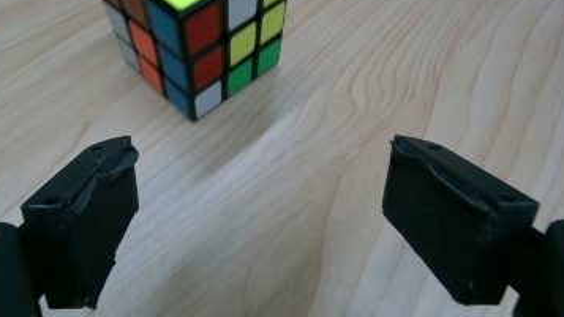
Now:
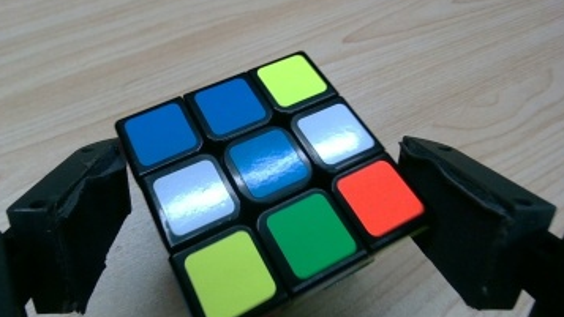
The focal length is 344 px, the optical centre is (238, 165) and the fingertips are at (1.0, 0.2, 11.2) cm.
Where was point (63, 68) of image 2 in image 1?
out of view
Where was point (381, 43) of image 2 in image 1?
out of view
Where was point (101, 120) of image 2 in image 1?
[62, 21]
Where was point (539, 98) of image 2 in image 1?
out of view
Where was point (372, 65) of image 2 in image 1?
out of view
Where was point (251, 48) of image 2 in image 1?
out of view
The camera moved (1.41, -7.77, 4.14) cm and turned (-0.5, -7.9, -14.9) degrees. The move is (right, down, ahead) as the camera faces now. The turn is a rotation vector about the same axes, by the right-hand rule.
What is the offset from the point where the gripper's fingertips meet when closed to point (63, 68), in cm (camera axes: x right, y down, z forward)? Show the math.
Match in image 1: out of view, so can't triangulate
Depth ≈ 16.5 cm
Right of the camera = (x − centre x) × depth ÷ focal length = (63 − 238) × 16.5 ÷ 344 = -8.4 cm
Down from the camera = (y − centre y) × depth ÷ focal length = (68 − 165) × 16.5 ÷ 344 = -4.7 cm
Offset = (right, down, depth) − fingertips = (-8.4, -4.7, 16.5) − (1.0, 0.2, 11.2) = (-9.4, -4.9, 5.3) cm
Between the fingers? no
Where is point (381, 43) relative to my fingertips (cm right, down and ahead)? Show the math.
Match in image 1: out of view, so can't triangulate
Depth ≈ 17.9 cm
Right of the camera = (x − centre x) × depth ÷ focal length = (381 − 238) × 17.9 ÷ 344 = 7.4 cm
Down from the camera = (y − centre y) × depth ÷ focal length = (43 − 165) × 17.9 ÷ 344 = -6.3 cm
Offset = (right, down, depth) − fingertips = (7.4, -6.3, 17.9) − (1.0, 0.2, 11.2) = (6.4, -6.5, 6.7) cm
Between the fingers? no
